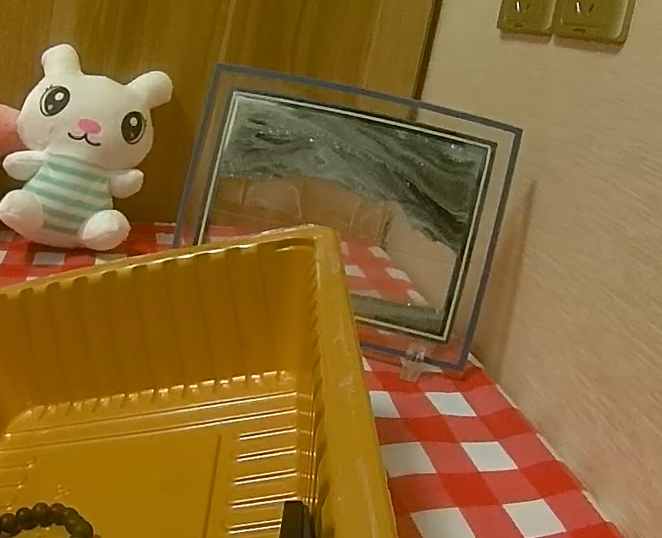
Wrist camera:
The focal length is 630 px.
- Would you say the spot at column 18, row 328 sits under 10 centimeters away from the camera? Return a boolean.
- false
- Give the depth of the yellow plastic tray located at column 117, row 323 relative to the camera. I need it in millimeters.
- I'd say 270 millimeters.
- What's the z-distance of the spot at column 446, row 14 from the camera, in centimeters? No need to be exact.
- 60 centimeters or so.
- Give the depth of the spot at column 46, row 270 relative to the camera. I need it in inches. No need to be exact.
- About 19 inches.
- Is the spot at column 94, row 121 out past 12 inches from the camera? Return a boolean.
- true
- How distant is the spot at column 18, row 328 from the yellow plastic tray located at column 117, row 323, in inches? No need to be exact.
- Around 2 inches, point to point.
